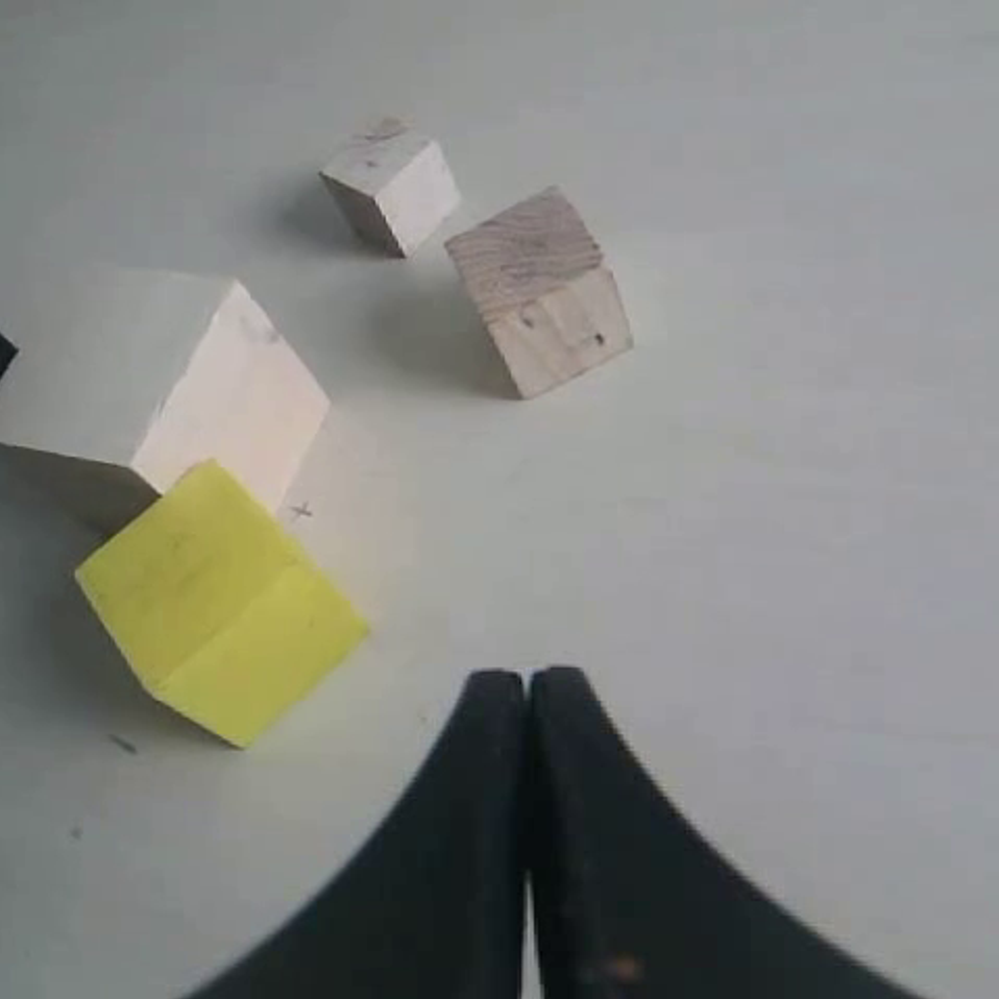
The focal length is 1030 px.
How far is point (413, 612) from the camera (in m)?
0.371
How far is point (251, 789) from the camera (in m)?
0.353
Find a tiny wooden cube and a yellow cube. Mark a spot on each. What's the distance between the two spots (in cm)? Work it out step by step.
Tiny wooden cube: at (539, 280), depth ≈ 36.7 cm
Yellow cube: at (217, 610), depth ≈ 31.7 cm
Difference in the image plane ≈ 14.9 cm
Depth difference = 36.7 − 31.7 = 5.0 cm
Straight-line distance = √(difference in the image plane² + depth difference²) = √(14.9² + 5.0²) = 15.7 cm
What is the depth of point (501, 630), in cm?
35.6
